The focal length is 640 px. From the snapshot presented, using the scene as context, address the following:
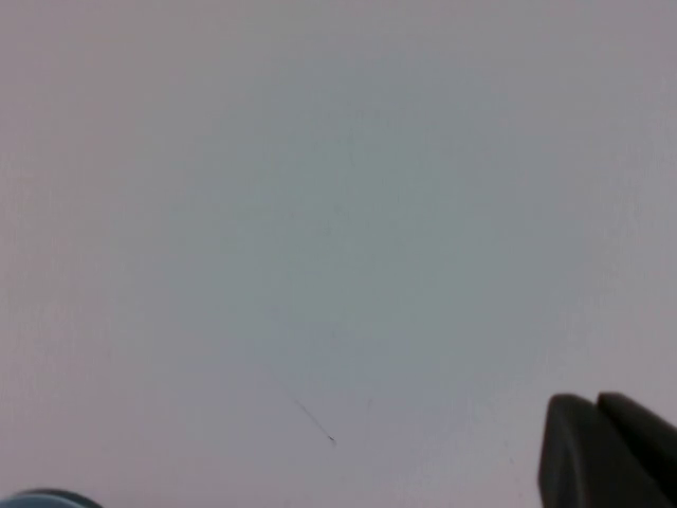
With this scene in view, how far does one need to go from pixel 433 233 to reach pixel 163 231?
0.437 feet

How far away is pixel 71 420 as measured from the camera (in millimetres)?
331

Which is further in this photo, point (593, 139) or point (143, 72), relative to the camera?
point (143, 72)

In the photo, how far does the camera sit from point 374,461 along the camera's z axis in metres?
0.30

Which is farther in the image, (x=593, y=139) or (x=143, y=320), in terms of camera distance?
(x=143, y=320)

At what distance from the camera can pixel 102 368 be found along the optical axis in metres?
0.33

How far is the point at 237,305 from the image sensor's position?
315mm

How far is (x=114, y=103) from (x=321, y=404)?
18.1 centimetres

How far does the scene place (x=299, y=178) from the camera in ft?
1.01

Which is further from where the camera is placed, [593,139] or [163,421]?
[163,421]

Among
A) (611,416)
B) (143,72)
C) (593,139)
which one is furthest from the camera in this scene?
(143,72)

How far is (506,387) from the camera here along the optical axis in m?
0.29

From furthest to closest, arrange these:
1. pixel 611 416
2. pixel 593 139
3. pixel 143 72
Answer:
pixel 143 72
pixel 593 139
pixel 611 416

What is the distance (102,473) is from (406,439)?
0.16 metres

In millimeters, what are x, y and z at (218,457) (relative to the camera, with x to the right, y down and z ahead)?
(-58, 93, 318)

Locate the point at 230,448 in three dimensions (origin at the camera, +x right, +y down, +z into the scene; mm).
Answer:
(-52, 88, 317)

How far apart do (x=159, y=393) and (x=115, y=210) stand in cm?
9.5

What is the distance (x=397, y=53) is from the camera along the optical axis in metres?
0.30

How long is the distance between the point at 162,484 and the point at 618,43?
0.30m

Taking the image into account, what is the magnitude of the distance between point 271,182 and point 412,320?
3.73 inches

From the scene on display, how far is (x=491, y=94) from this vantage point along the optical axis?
295 mm

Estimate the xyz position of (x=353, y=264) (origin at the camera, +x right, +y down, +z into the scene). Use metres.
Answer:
(0.008, -0.002, 0.305)

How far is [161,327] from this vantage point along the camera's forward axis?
0.32 meters
